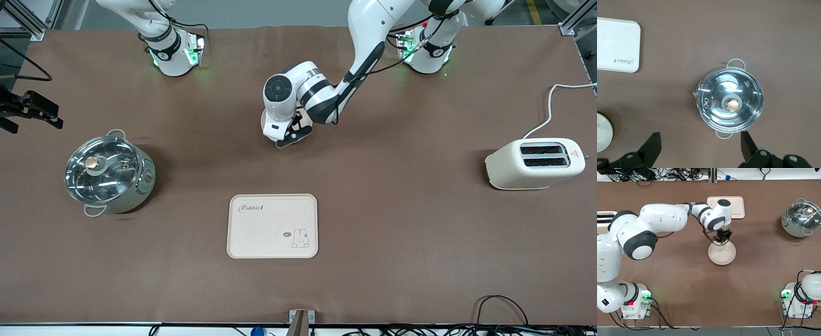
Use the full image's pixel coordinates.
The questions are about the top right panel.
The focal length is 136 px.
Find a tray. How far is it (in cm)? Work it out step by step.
Position in the image: (616, 44)
Edges: (616, 71), (619, 19)
Span in the image = sqrt((619 - 616)**2 + (71 - 19)**2) = 52 px
Real span ~ 22.5 cm
Depth = focal length * real span / span in the image = 136 * 22.5 / 52 = 58.8 cm
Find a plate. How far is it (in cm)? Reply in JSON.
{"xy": [602, 135], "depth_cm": 63.8}
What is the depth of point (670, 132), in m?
0.650
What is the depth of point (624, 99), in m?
0.629
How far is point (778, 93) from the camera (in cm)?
63.3
